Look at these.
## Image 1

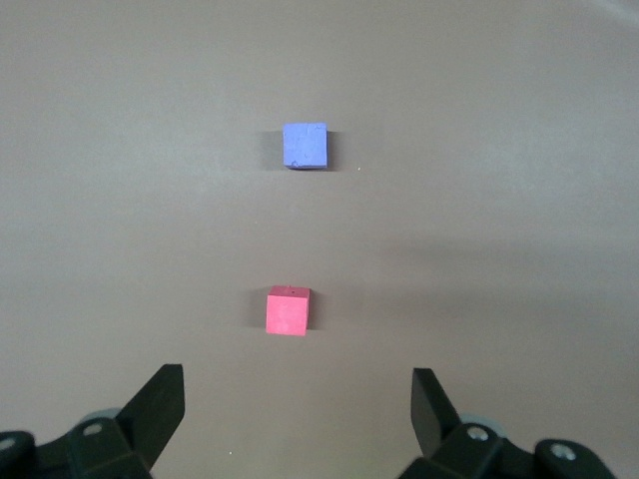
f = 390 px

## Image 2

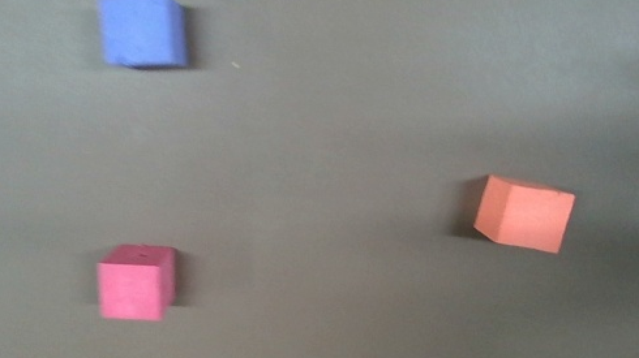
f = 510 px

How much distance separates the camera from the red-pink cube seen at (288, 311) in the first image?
The red-pink cube seen at (288, 311) in the first image sits about 57.6 centimeters away.
